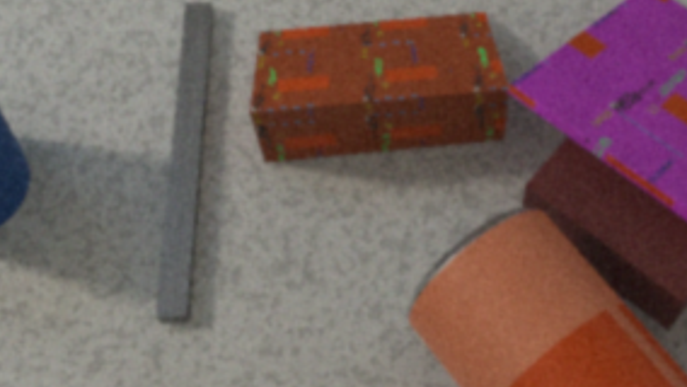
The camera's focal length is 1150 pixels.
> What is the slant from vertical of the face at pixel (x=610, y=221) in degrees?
90°
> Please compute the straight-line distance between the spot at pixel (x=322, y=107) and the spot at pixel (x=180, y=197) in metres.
0.084 m
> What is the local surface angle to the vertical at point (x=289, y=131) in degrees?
0°
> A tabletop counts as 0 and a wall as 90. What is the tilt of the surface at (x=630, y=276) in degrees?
89°
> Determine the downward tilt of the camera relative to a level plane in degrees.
65°
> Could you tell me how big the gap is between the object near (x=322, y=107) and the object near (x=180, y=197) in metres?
0.024 m
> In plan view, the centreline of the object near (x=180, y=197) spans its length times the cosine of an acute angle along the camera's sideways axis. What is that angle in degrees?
89°
